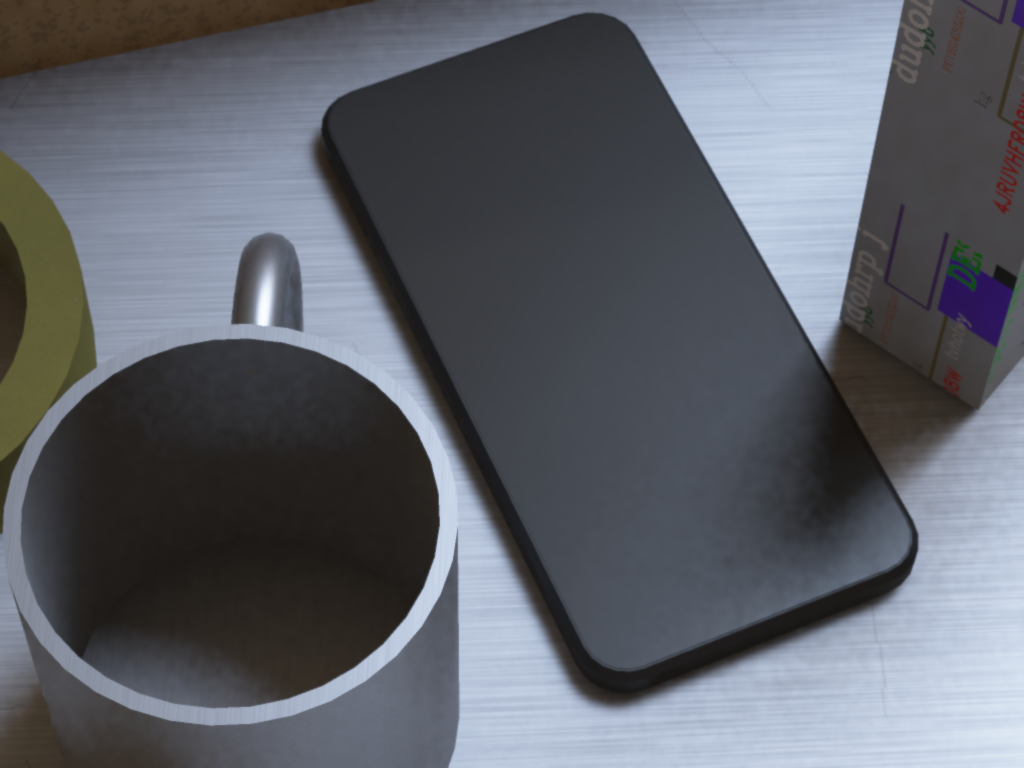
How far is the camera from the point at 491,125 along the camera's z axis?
61.8 centimetres

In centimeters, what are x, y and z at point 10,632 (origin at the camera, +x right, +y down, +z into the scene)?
(-9.7, 4.8, 56.5)

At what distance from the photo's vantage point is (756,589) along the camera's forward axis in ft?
1.85

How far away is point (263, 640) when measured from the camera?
0.56m

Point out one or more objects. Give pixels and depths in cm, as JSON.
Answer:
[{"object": "phone", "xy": [616, 352], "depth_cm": 59.0}]

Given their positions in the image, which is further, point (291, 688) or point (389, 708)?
point (291, 688)

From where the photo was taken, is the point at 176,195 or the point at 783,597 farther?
the point at 176,195

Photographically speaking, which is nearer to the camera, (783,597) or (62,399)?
(62,399)

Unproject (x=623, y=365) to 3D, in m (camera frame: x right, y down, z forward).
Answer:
(0.022, -0.004, 0.588)

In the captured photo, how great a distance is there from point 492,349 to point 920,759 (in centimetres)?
11.9

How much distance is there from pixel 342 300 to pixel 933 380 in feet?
0.40

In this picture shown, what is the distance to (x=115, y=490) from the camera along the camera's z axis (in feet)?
1.75

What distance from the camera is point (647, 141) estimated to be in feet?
2.02

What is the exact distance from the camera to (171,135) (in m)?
0.63

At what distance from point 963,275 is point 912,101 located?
0.04 meters

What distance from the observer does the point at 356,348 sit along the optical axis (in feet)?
1.97

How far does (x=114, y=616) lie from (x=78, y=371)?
50 mm

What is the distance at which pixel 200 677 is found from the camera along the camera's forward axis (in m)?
0.56
